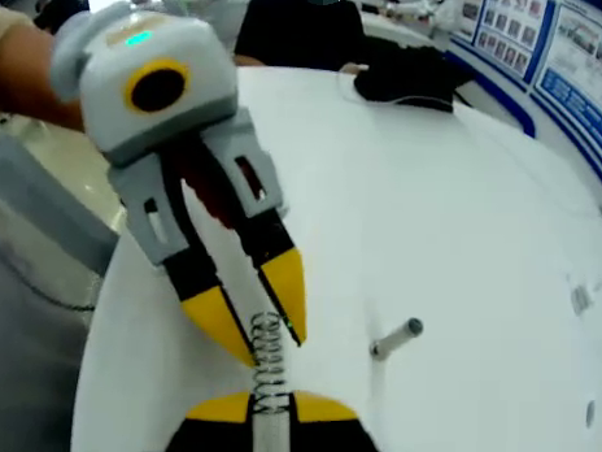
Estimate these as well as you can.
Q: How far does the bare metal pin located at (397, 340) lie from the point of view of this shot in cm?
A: Approximately 15.2 cm
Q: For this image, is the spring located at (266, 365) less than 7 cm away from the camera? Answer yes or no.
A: No
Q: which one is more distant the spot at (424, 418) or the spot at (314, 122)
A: The spot at (314, 122)
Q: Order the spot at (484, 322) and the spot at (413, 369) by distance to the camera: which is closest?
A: The spot at (413, 369)
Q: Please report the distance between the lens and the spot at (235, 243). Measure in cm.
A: Approximately 23.2 cm
